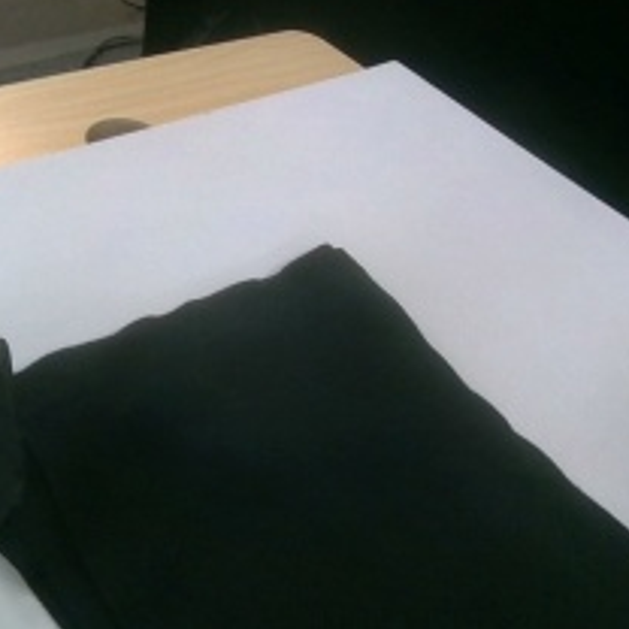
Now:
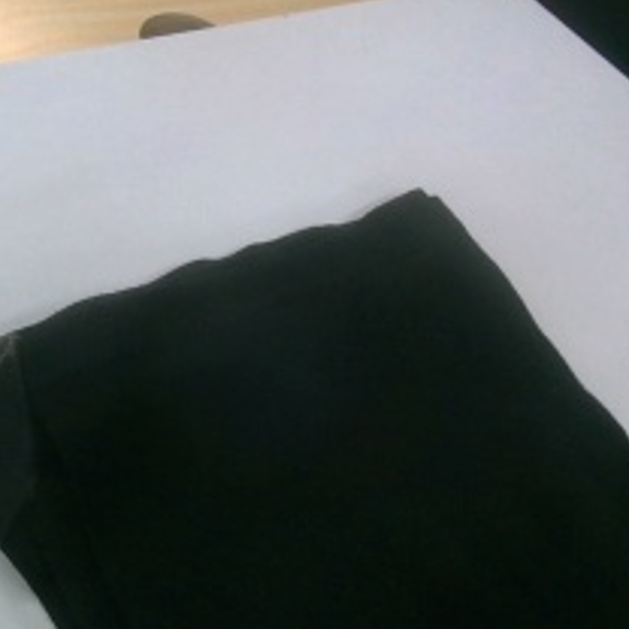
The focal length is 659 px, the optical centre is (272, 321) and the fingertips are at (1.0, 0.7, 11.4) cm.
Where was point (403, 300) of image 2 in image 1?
[318, 335]
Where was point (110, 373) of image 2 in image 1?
[79, 406]
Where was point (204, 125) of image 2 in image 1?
[144, 209]
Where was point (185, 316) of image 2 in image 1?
[140, 358]
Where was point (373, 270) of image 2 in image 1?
[290, 312]
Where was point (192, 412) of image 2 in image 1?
[150, 433]
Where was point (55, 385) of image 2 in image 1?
[36, 416]
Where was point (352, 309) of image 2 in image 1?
[275, 345]
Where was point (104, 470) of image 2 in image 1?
[82, 482]
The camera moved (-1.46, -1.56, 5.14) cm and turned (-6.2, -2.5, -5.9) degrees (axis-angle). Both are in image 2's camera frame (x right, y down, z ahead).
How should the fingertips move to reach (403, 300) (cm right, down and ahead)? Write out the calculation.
Match in image 1: (318, 335)
Lens distortion: small
With the camera's turn undone = (318, 335) rotated by (6.2, 2.5, 5.9) degrees = (349, 270)
Disparity in x = 349 - 403 = -54 px
Pixels from centre = 349 - 272 = 77 px
Depth = (focal length · move right - pixels from centre · move ahead) / disparity = (659 · (-1.46) - 77 · 5.14) / (-54) = (-962.14 - 395.78) / (-54) = -1357.92 / (-54) = 25.1 cm
Right of the camera = (x - centre x) · depth / focal length = (403 - 272) · 25.1 / 659 = 5.0 cm
Down from the camera = (y - centre y) · depth / focal length = (300 - 321) · 25.1 / 659 = -0.8 cm
From the fingertips = (right, down, depth) - fingertips = (5.0, -0.8, 25.1) - (1.0, 0.7, 11.4) = (4.0, -1.5, 13.7) cm
Between the fingers? no
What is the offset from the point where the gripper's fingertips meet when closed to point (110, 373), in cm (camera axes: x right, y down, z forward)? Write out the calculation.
Match in image 1: (79, 406)
Lens distortion: small
With the camera's turn undone = (79, 406) rotated by (6.2, 2.5, 5.9) degrees = (107, 315)
Disparity in y = 315 - 373 = -58 px
Pixels from centre = 315 - 321 = -6 px
Depth = (focal length · move down - pixels from centre · move ahead) / disparity = (659 · (-1.56) - (-6) · 5.14) / (-58) = (-1028.04 - (-30.84)) / (-58) = -997.2 / (-58) = 17.2 cm
Right of the camera = (x - centre x) · depth / focal length = (110 - 272) · 17.2 / 659 = -4.2 cm
Down from the camera = (y - centre y) · depth / focal length = (373 - 321) · 17.2 / 659 = 1.4 cm
From the fingertips = (right, down, depth) - fingertips = (-4.2, 1.4, 17.2) - (1.0, 0.7, 11.4) = (-5.2, 0.7, 5.8) cm
Between the fingers? no
